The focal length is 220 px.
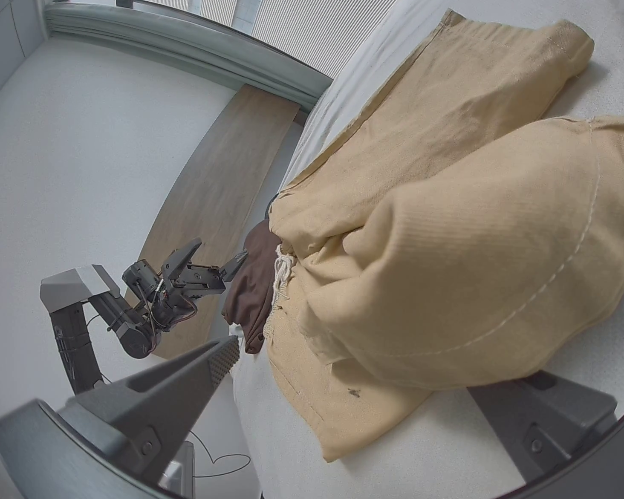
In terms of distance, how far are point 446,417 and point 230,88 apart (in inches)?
66.13

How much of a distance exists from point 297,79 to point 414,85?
121.4cm

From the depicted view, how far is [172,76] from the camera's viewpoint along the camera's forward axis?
1.063 metres

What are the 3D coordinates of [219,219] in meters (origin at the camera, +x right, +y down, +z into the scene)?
(-0.430, -0.133, 0.986)

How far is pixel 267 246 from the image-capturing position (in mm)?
514

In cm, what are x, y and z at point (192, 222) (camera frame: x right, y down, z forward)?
(-54.3, -11.3, 94.6)

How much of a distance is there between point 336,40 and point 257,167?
793mm

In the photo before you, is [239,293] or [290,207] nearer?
[290,207]

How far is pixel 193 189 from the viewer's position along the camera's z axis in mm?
974

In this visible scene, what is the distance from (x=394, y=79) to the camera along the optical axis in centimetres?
23.6

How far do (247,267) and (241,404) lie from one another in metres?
0.317

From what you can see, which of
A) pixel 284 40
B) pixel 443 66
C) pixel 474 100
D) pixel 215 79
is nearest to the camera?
pixel 474 100

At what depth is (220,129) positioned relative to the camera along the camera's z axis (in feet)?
3.501

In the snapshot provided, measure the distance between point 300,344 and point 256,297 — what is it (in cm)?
24.2

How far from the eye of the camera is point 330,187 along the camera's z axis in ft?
0.886

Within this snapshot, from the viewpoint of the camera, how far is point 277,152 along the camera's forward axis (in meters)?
1.144

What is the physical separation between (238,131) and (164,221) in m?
0.613

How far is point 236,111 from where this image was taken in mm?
1117

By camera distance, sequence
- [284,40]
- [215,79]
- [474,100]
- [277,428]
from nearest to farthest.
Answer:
[474,100] < [277,428] < [284,40] < [215,79]

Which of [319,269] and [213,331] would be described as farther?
[213,331]

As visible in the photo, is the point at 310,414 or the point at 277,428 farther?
the point at 277,428

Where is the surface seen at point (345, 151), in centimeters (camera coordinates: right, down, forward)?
(5.0, -15.3, 32.2)

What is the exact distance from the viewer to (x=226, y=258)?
0.963m
